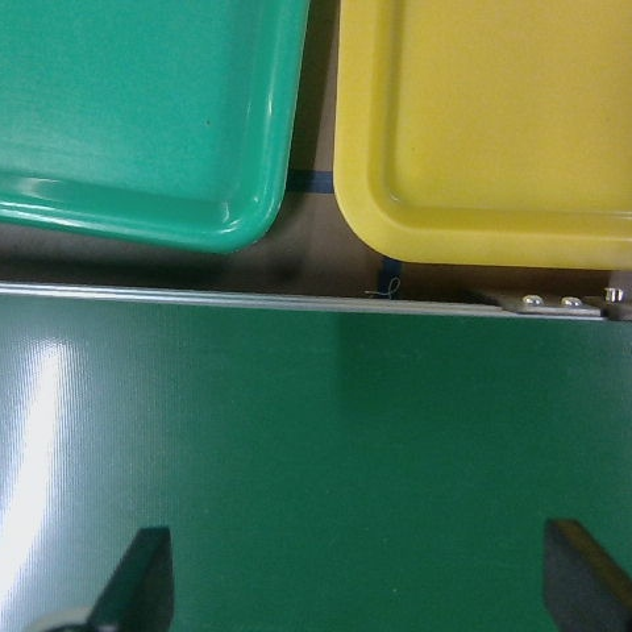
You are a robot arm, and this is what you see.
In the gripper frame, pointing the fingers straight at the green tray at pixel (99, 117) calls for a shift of 10.5 cm to the left and 13.3 cm up.
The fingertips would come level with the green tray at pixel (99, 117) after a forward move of 12.7 cm.
